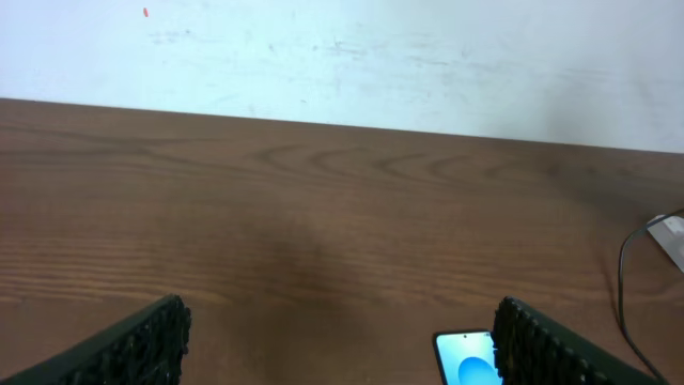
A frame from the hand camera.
Looking at this photo, is pixel x=540, y=171 or pixel x=77, y=352 farther from where the picture was taken?
(a) pixel x=77, y=352
(b) pixel x=540, y=171
(b) pixel x=540, y=171
Estimate how far pixel x=77, y=352 lies from pixel x=403, y=179 in the physical scene.
(a) 32.4 cm
(b) 53.6 cm
(b) 53.6 cm
From this vantage point, how far off is pixel x=308, y=366?
(a) 51.1 cm
(b) 35.9 cm
(c) 25.2 cm
(b) 35.9 cm
what is distance of pixel x=46, y=317 to the camera
(a) 16.6 cm
(b) 35.3 cm
(b) 35.3 cm
Between pixel x=308, y=366 and pixel x=28, y=307, how far is it?
(a) 29.7 cm
(b) 53.5 cm
(c) 16.5 cm
(d) 96.4 cm
(a) 29.7 cm
Does pixel x=123, y=218 appear closer to the camera than pixel x=403, y=179 in this picture?
(a) No
(b) Yes
(b) Yes
